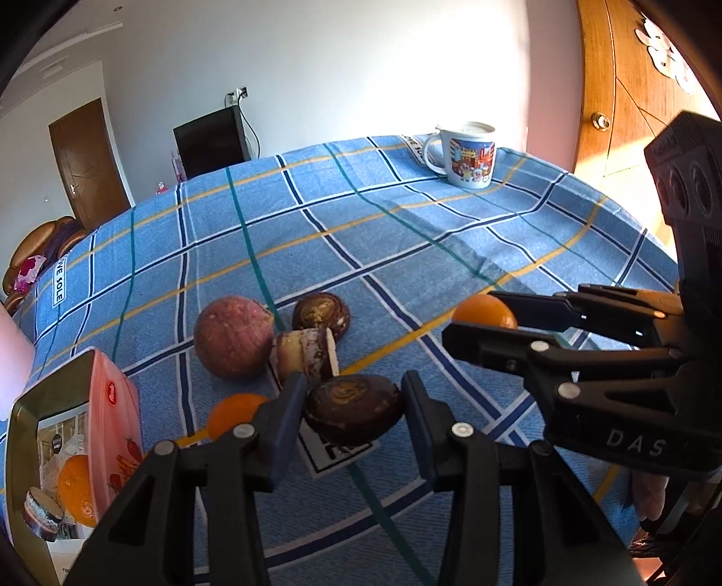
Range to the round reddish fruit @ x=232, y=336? Maybe 0.134 metres.
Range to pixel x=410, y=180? Maybe 0.383 metres.
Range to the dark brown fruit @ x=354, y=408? Maybe 0.103 metres.
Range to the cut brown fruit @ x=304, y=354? Maybe 0.134 metres.
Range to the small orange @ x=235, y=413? Maybe 0.112 metres.
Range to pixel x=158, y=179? Maybe 2.220 metres.
